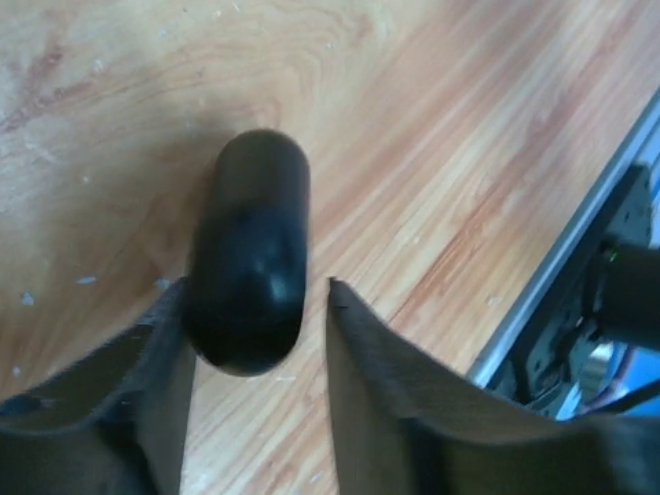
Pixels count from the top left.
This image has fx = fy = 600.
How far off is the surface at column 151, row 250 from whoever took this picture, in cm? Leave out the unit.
14.6

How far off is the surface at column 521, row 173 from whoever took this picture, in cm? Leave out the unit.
29.9

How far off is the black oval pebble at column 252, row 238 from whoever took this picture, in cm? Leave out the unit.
11.2

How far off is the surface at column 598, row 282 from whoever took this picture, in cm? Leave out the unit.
36.5

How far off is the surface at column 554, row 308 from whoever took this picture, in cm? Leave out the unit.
34.2

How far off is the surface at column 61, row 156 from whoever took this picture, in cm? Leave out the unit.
12.4

